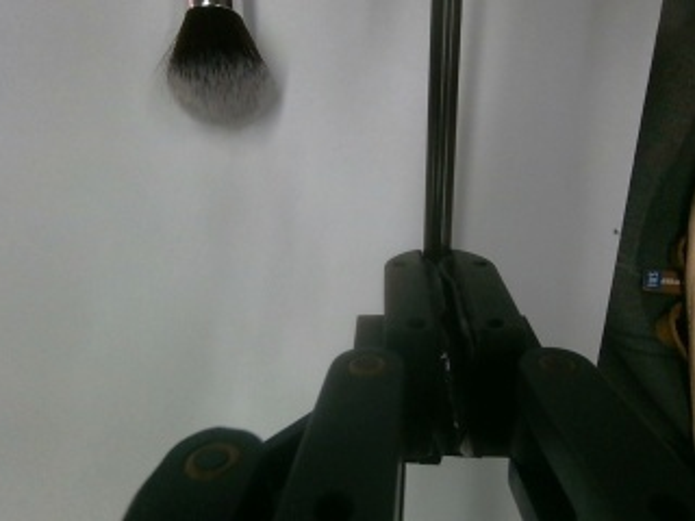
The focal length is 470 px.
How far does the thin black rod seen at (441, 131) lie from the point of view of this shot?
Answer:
11.0 cm
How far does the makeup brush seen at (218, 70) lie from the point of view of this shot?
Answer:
16.1 cm
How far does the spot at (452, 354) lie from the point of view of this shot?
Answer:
8.8 cm
